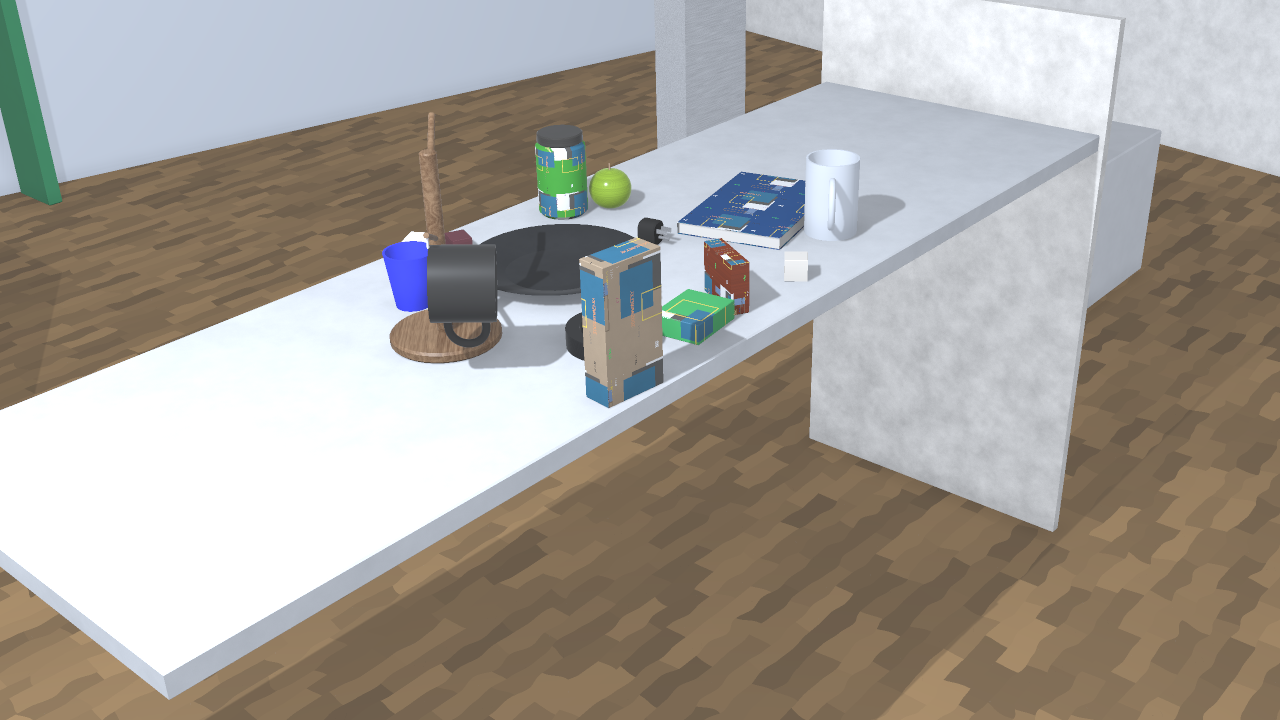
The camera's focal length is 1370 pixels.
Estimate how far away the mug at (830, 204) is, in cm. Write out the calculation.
Physical span ≈ 13.6 cm
Edge pixels: (829, 240), (833, 149)
Span in the image = sqrt((833 - 829)^2 + (240 - 149)^2) = 91 px
Distance = focal length * physical span / span in the image = 1370 * 13.6 / 91 = 204.7 cm
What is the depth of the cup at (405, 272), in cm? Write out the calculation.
Physical span ≈ 9.3 cm
Edge pixels: (405, 242), (405, 310)
Span in the image = 310 - 242 = 68 px
Distance = focal length * physical span / span in the image = 1370 * 9.3 / 68 = 187.4 cm
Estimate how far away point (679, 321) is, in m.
1.686
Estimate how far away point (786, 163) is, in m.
2.270
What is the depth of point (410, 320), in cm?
173.9
